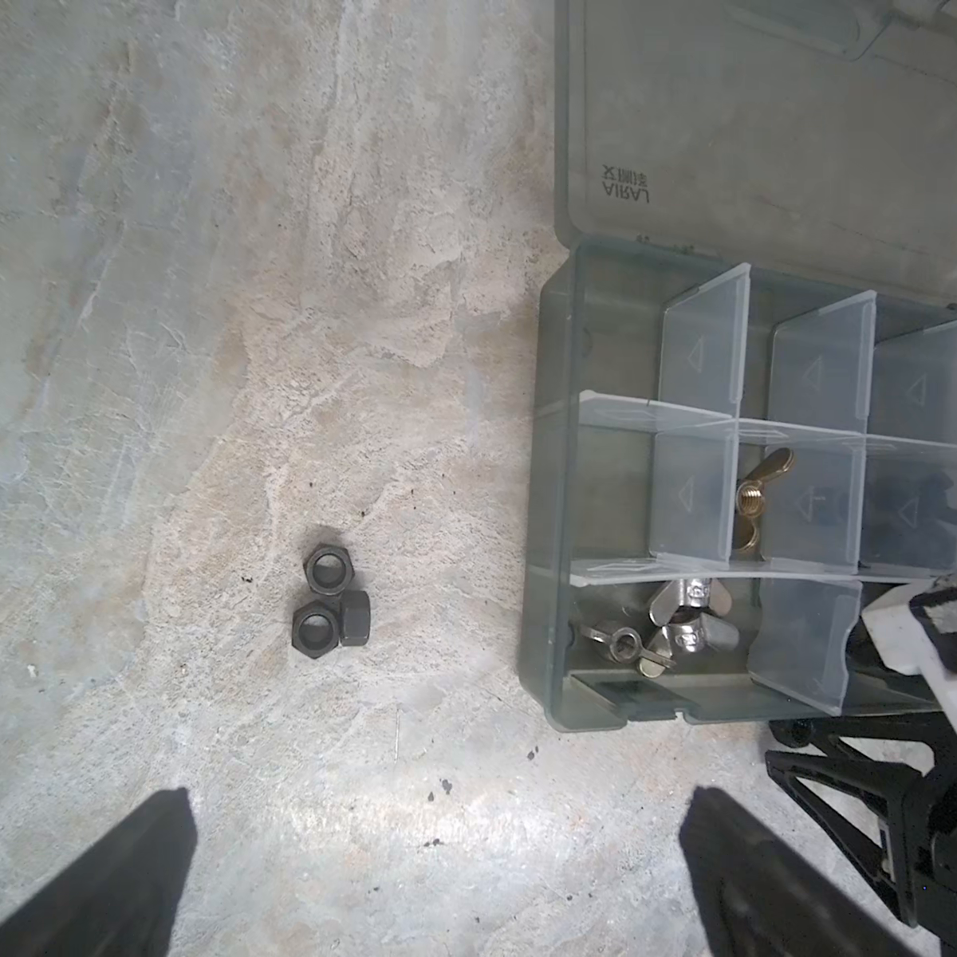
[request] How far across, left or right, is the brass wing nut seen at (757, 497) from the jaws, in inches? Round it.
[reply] Should be 7 in to the right.
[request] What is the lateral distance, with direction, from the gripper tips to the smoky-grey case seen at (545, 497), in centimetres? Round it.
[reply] 5 cm to the right, more or less.
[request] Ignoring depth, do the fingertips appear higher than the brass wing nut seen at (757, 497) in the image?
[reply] No.
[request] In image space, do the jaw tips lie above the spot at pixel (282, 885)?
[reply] Yes.
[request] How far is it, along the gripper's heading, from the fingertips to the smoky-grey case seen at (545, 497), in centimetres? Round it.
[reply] Roughly 16 cm.
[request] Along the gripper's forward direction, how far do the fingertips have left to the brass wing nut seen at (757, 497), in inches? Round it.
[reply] Something like 8 in.
